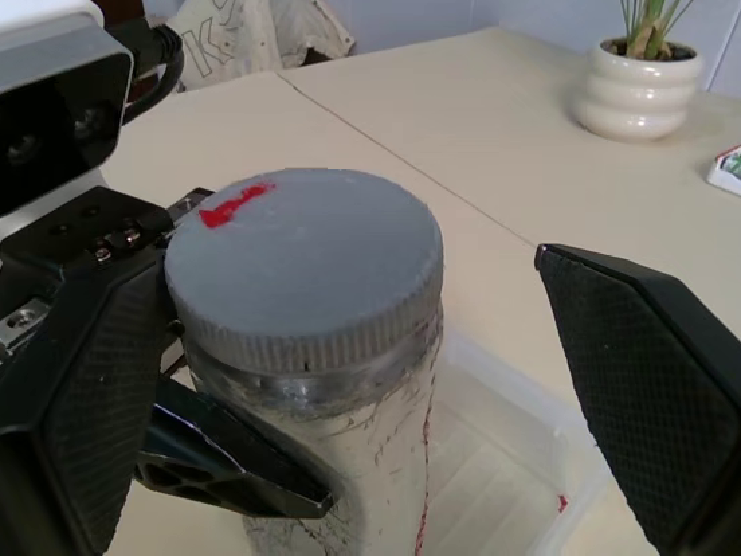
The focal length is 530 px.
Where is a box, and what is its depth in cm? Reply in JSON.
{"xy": [502, 455], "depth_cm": 24.5}
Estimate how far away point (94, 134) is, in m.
0.130
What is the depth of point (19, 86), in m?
0.102
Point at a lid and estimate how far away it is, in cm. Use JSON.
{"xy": [300, 266], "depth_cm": 9.1}
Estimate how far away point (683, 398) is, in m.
0.064
